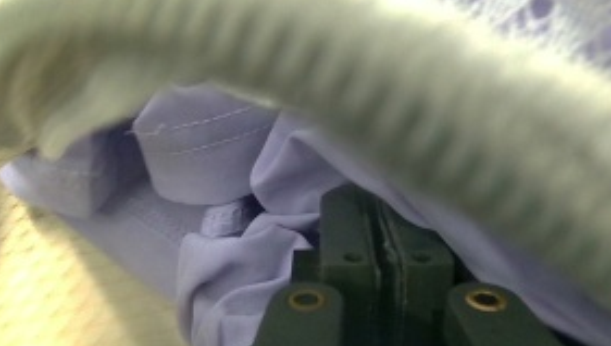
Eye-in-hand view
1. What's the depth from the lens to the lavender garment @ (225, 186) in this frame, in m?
0.12 m
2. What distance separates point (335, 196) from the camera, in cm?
10 cm
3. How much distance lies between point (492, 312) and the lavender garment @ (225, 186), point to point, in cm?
8 cm
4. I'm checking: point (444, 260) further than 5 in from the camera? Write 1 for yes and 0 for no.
0
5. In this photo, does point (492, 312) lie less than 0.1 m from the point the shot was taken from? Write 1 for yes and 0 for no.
1
